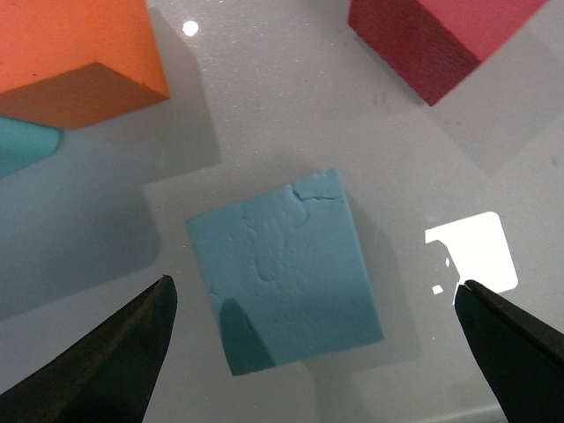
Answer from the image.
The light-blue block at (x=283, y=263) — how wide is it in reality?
The width of the light-blue block at (x=283, y=263) is 5.6 cm.
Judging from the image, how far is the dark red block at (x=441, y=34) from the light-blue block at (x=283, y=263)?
Straight-line distance, the dark red block at (x=441, y=34) to the light-blue block at (x=283, y=263): 9.6 cm.
